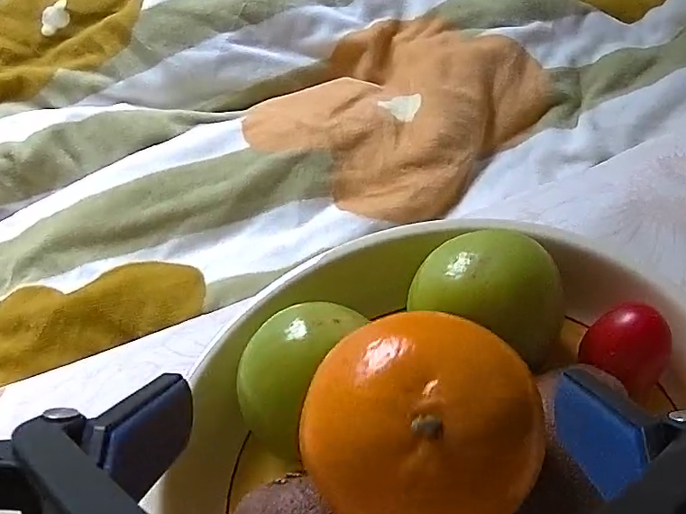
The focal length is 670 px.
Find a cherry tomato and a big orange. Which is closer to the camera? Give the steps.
Cherry tomato: pixel (631, 343), depth ≈ 20.6 cm
Big orange: pixel (420, 432), depth ≈ 14.4 cm
Compare the depths: 14.4 < 20.6
Answer: big orange
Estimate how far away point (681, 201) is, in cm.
28.7
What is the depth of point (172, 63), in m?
0.678
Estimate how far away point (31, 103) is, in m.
0.706
